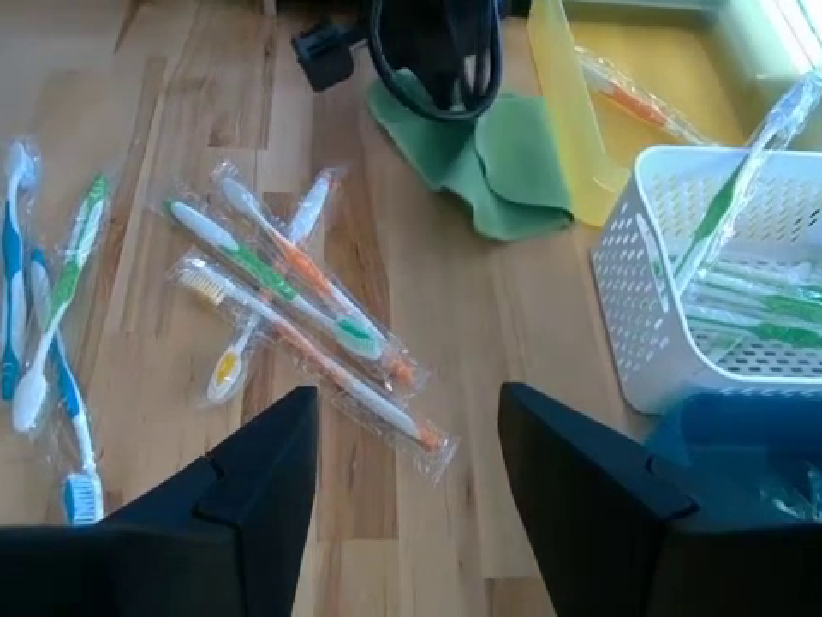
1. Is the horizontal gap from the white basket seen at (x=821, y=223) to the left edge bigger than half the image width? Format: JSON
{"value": "yes"}
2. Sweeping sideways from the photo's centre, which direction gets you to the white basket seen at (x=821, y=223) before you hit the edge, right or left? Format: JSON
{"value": "right"}
